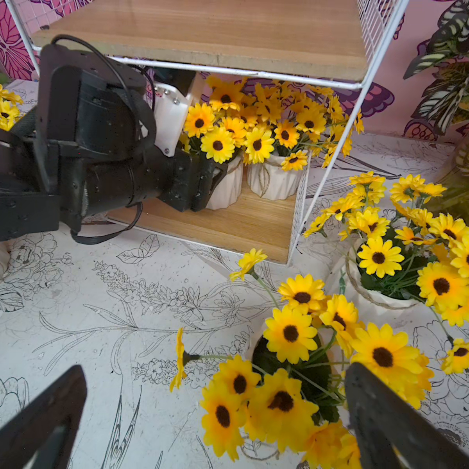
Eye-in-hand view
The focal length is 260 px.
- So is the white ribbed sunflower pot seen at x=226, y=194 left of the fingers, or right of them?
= right
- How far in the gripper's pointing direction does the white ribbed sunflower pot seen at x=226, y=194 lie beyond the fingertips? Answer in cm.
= 33.2
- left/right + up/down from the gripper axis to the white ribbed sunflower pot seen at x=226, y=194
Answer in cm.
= right 1.3, then down 5.0
